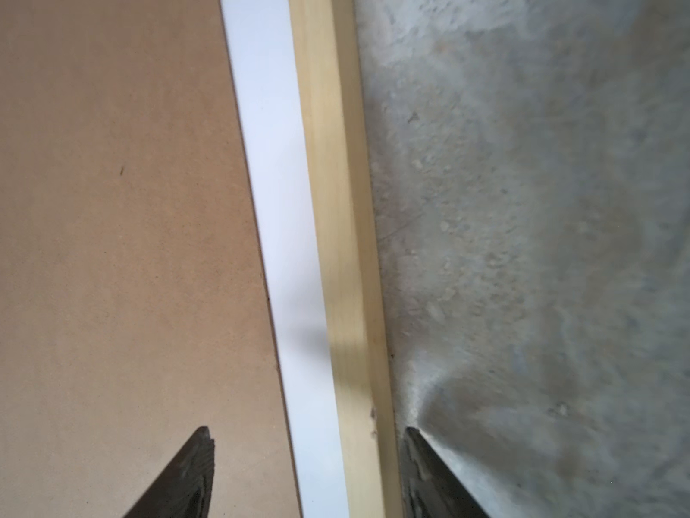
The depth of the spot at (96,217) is 15.4cm.
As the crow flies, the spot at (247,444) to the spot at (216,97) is 16.1cm.
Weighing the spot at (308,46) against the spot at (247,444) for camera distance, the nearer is the spot at (308,46).
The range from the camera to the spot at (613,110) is 7.5cm.
